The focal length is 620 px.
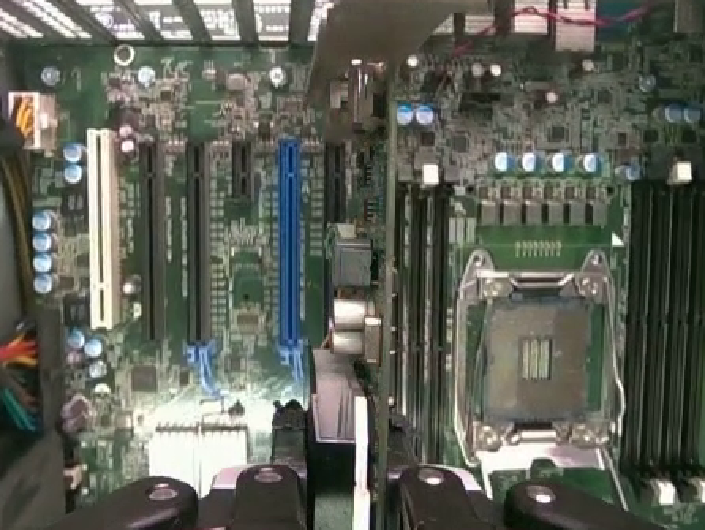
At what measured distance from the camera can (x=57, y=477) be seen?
0.25 m

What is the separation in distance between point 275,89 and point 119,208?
3.46 inches

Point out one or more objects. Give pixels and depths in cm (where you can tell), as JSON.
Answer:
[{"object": "motherboard", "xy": [547, 116], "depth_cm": 28.9}, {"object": "gpu", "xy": [348, 323]}, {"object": "CPU socket", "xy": [541, 356], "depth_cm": 30.1}]

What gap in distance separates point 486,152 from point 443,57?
47 millimetres

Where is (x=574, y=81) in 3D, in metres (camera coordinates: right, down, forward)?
(0.102, -0.084, 0.288)

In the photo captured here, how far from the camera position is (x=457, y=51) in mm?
279

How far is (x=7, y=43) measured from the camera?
9.85 inches

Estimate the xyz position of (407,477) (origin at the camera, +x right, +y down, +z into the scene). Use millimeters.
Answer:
(9, 37, 112)

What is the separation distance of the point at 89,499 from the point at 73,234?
0.12 meters

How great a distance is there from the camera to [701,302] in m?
0.30

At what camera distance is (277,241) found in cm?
28.1

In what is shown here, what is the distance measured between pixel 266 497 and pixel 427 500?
0.03 m

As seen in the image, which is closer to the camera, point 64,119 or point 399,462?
point 399,462

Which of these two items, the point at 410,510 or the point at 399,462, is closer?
the point at 410,510

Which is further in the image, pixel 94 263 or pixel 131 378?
pixel 131 378

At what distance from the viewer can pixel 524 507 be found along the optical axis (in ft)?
0.33

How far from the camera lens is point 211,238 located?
277mm

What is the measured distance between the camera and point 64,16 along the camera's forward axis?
217 mm
